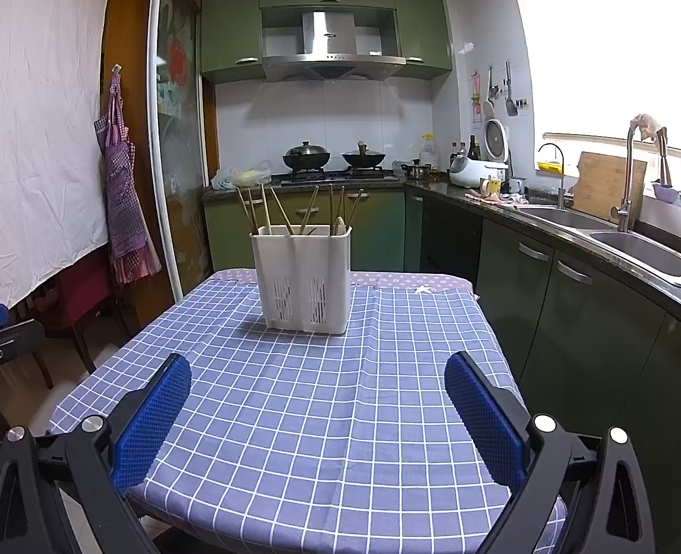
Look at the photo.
deeper object, the spot at (x=452, y=311) vs the spot at (x=197, y=427) = the spot at (x=452, y=311)
point-to-point distance the spot at (x=230, y=136)–the spot at (x=325, y=24) = 112.2 centimeters
the spot at (x=479, y=354) z-depth = 41.4 centimeters
lens-to-spot at (x=230, y=136) distance = 212.9 centimeters
d(the spot at (x=197, y=427), the spot at (x=160, y=458)) = 6.0 centimeters
